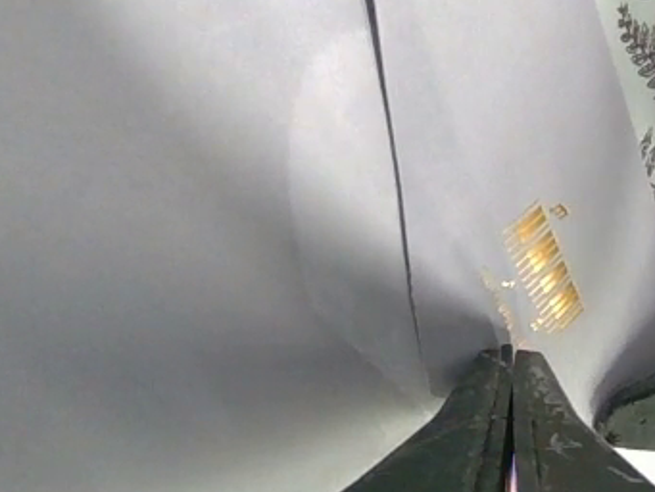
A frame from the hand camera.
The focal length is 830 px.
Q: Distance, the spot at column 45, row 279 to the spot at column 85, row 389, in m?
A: roughly 0.016 m
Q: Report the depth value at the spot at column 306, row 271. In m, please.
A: roughly 0.119 m
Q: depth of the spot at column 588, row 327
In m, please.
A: roughly 0.162 m
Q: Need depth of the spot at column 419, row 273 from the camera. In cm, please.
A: roughly 13.1 cm
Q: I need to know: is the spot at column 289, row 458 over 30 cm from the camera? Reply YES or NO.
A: NO
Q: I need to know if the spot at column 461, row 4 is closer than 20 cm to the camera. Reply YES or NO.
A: YES
